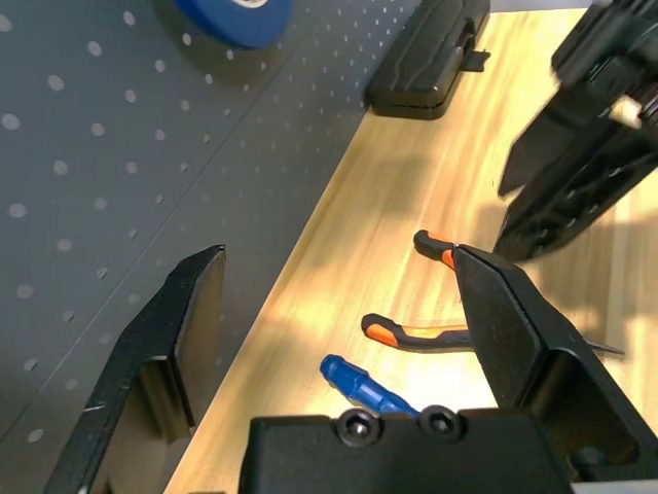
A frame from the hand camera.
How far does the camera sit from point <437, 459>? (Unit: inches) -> 2.3
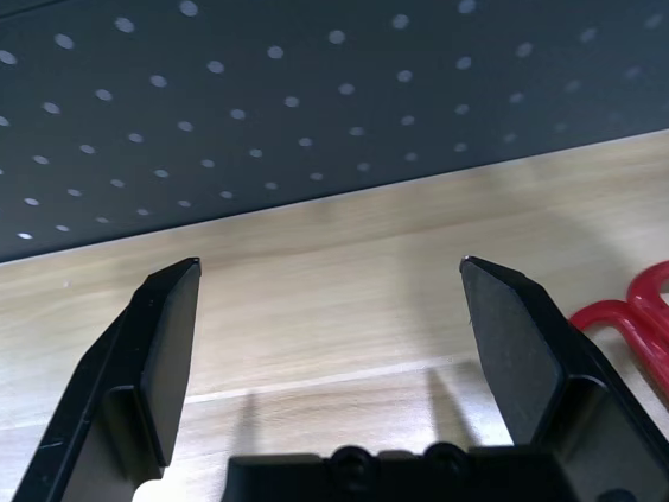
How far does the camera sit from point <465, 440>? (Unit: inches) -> 7.2
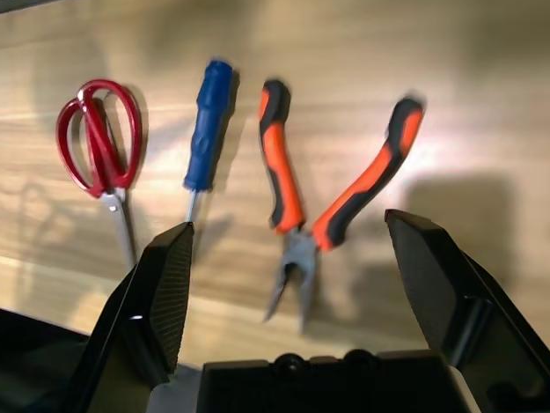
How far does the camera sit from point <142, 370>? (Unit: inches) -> 3.4
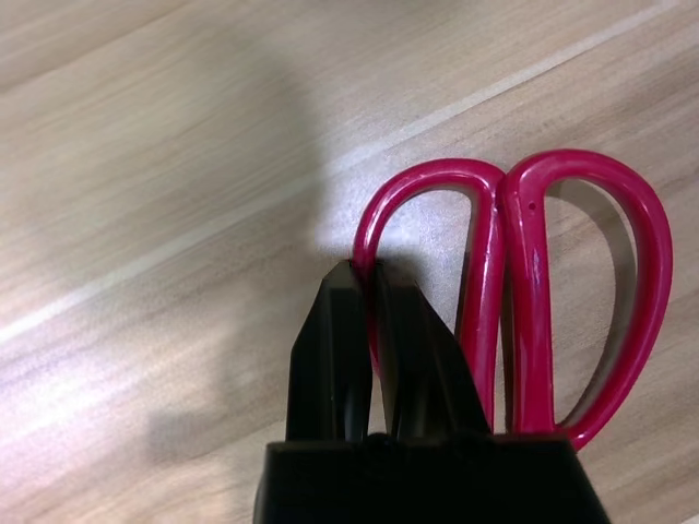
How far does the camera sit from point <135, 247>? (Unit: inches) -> 5.5
